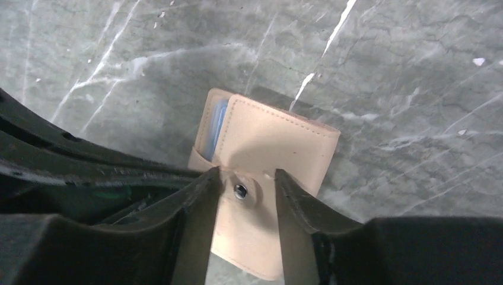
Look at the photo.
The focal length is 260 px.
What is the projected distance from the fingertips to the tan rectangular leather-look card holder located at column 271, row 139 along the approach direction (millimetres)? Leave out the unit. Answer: 12
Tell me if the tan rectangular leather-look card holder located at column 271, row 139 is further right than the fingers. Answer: yes
